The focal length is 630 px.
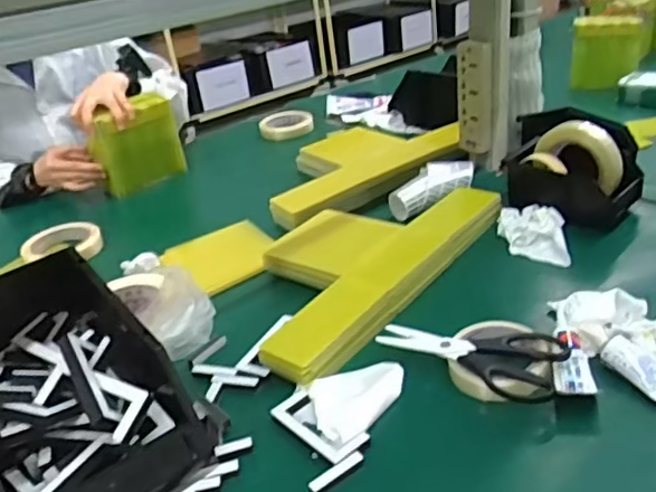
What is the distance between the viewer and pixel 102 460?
0.51 meters

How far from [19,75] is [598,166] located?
1009 mm

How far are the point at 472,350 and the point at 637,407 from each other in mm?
157

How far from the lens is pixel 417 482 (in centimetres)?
51.5

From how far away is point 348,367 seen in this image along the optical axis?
2.191ft

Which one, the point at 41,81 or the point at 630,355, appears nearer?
the point at 630,355

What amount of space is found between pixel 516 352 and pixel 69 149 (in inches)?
33.87

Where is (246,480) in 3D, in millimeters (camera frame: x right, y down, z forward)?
(-69, 200, 547)

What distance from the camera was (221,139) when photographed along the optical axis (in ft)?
4.26

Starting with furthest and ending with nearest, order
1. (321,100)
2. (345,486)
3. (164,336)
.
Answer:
1. (321,100)
2. (164,336)
3. (345,486)

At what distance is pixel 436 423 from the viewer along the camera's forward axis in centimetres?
56.9

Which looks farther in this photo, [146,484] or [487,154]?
[487,154]

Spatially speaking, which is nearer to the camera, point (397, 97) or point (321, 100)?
point (397, 97)

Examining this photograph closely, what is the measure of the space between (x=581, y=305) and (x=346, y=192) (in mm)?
420

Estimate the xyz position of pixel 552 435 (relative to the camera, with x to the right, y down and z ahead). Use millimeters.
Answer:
(201, 170, 552)

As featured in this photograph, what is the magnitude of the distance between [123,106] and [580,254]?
776mm

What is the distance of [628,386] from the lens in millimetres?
569

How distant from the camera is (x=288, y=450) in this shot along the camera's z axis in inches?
22.39

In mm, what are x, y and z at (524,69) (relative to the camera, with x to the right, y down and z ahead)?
(330, -295, 1031)

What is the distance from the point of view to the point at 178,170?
1.18 metres

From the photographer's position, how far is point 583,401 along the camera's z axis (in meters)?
0.57

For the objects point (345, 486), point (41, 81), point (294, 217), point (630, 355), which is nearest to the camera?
point (345, 486)

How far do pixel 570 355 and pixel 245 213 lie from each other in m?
0.80
